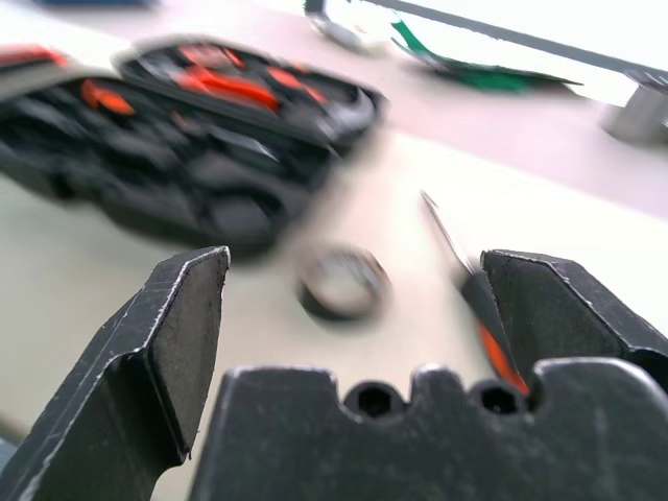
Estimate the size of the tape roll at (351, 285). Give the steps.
Physical span ≈ 4.9 cm
Opposite edges: (299, 278), (388, 291)
Span in the image = √((388 - 299)² + (291 - 278)²) = 90 px
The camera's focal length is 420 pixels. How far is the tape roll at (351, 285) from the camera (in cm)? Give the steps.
Depth = focal length × physical span / span in the image = 420 × 4.9 / 90 = 22.9 cm
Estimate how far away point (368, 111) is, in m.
0.400
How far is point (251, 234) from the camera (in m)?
0.228
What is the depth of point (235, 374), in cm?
5.3
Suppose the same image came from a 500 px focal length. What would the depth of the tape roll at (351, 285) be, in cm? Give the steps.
Depth = focal length × physical span / span in the image = 500 × 4.9 / 90 = 27.2 cm
